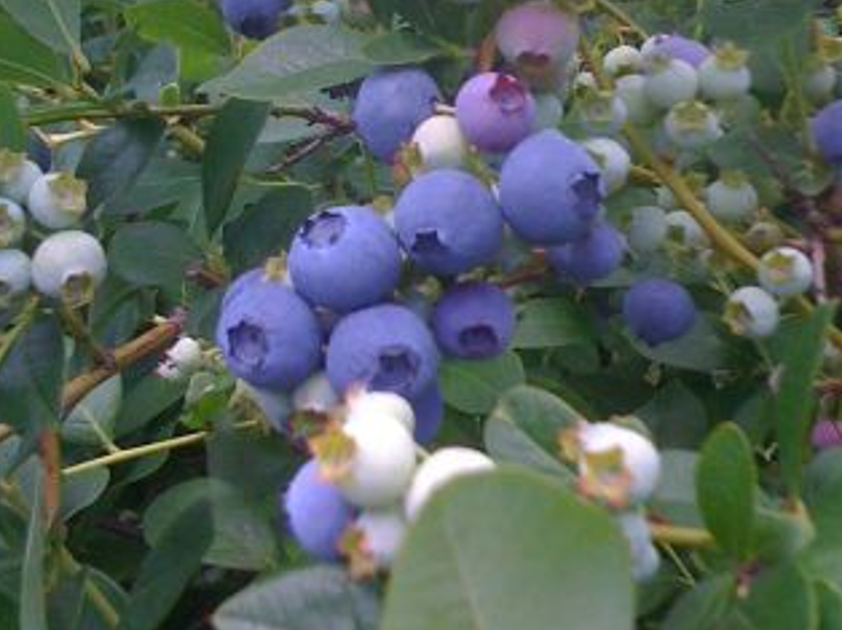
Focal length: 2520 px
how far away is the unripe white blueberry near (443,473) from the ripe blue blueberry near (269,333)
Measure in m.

0.053 m

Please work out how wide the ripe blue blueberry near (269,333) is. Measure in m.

0.016 m

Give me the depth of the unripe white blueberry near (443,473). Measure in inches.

11.8 in

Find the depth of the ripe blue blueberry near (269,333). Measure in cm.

34.4 cm

